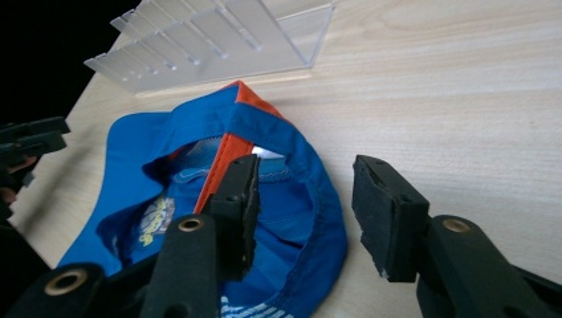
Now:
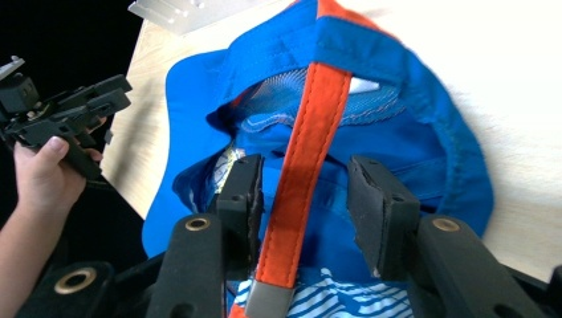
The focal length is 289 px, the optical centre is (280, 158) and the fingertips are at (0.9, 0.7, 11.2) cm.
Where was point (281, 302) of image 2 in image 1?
out of view
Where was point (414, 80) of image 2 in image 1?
[298, 152]
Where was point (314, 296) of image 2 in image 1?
out of view
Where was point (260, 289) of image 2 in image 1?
out of view
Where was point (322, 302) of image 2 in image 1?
out of view
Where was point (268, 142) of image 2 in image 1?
[194, 193]
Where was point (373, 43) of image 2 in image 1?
[272, 124]
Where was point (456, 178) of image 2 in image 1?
[319, 222]
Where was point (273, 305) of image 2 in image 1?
out of view
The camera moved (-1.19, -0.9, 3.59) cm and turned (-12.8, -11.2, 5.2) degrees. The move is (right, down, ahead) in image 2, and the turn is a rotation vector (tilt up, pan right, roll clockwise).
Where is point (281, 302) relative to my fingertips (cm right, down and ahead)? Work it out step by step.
Match in image 1: out of view, so can't triangulate
Depth ≈ 11.3 cm
Right of the camera = (x − centre x) × depth ÷ focal length = (281 − 280) × 11.3 ÷ 289 = 0.0 cm
Down from the camera = (y − centre y) × depth ÷ focal length = (302 − 158) × 11.3 ÷ 289 = 5.6 cm
From the fingertips = (right, down, depth) − fingertips = (0.0, 5.6, 11.3) − (0.9, 0.7, 11.2) = (-0.9, 4.9, 0.1) cm
Between the fingers? no
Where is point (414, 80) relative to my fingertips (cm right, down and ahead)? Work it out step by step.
Match in image 1: (298, 152)
Lens distortion: small
With the camera's turn undone = (298, 152) rotated by (12.8, 11.2, -5.2) degrees = (354, 80)
Disparity in x = 354 − 414 = -60 px
Pixels from centre = 354 − 280 = 74 px
Depth = (focal length × move right − pixels from centre × move ahead) ÷ disparity = (289 × (-1.19) − 74 × 3.59) ÷ (-60) = (-343.91 − 265.66) ÷ (-60) = -609.57 ÷ (-60) = 10.2 cm
Right of the camera = (x − centre x) × depth ÷ focal length = (414 − 280) × 10.2 ÷ 289 = 4.7 cm
Down from the camera = (y − centre y) × depth ÷ focal length = (80 − 158) × 10.2 ÷ 289 = -2.8 cm
From the fingertips = (right, down, depth) − fingertips = (4.7, -2.8, 10.2) − (0.9, 0.7, 11.2) = (3.8, -3.5, -1.0) cm
Between the fingers? no
